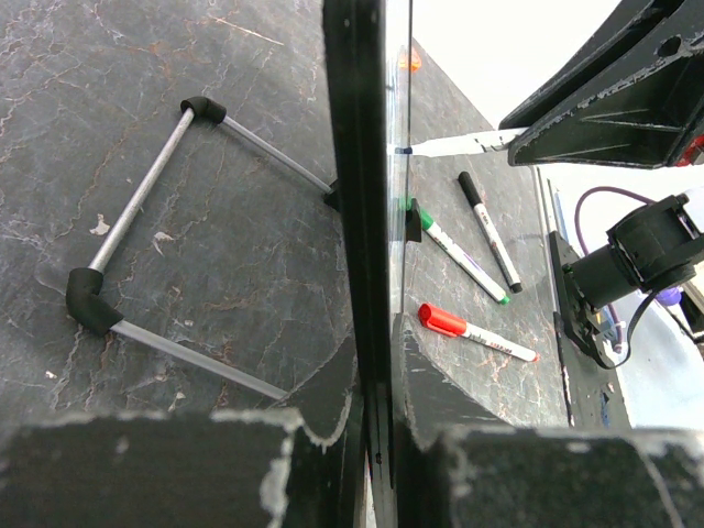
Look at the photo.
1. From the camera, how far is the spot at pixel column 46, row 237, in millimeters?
182
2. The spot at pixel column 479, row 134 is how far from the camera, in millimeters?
231
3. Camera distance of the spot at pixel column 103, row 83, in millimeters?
240
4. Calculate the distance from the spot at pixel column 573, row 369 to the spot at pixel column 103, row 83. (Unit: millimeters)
440
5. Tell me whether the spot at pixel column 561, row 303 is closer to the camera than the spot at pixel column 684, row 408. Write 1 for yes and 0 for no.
1
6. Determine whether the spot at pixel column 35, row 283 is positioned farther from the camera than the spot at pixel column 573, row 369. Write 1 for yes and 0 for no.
0
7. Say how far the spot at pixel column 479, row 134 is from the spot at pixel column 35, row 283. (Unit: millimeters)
195
